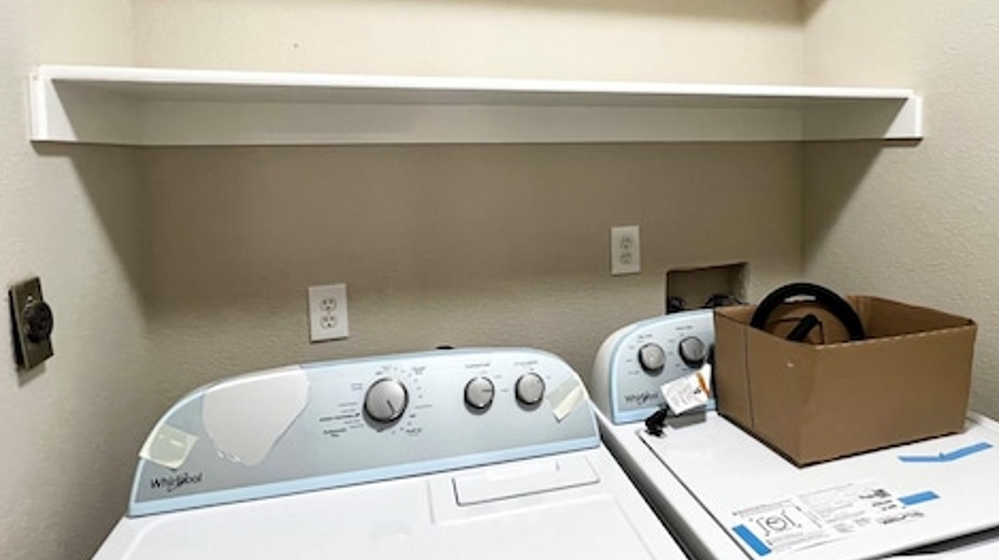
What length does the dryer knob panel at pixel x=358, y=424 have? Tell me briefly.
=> Around 623 millimetres, longest side.
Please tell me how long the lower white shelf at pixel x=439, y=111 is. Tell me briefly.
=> It's 1576 millimetres long.
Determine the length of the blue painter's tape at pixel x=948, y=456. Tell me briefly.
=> I'd put the blue painter's tape at pixel x=948, y=456 at 129 millimetres.
